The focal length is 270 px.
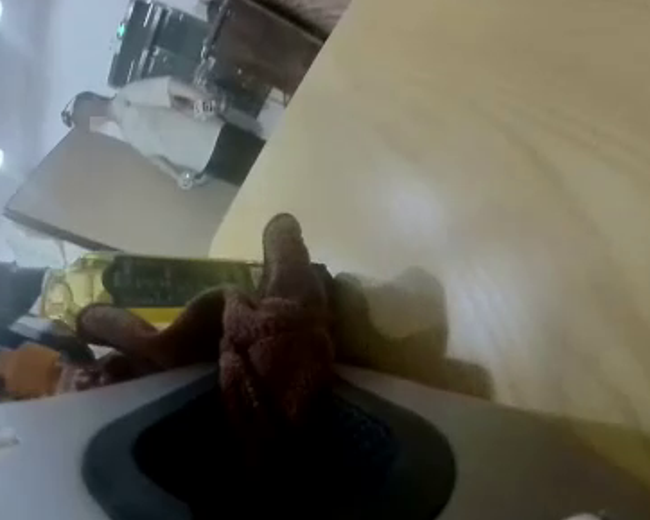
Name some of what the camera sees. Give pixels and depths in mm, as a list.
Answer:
- brown cloth (277, 334): 85 mm

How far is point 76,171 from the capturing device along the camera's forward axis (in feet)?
4.062

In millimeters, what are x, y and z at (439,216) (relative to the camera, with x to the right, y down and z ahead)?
(49, -18, 114)

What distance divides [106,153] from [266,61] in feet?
4.252

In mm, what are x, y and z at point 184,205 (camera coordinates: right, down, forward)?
(-960, -365, 1666)

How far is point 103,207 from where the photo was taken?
128.2cm

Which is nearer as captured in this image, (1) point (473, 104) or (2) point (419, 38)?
(1) point (473, 104)

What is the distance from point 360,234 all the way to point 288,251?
0.201 feet

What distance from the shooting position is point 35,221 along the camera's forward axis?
0.967 metres

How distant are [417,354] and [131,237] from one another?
1.695m

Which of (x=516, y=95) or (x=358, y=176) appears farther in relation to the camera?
(x=358, y=176)

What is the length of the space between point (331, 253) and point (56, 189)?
189.4 cm

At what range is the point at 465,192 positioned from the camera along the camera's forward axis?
106 mm

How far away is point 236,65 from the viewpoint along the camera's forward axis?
137.7 cm

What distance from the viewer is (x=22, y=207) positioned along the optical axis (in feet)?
3.056

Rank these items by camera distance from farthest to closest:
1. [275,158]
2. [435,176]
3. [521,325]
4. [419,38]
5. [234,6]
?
[234,6]
[275,158]
[419,38]
[435,176]
[521,325]

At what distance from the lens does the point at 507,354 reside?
0.078 metres

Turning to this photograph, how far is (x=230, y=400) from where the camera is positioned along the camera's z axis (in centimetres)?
8.0
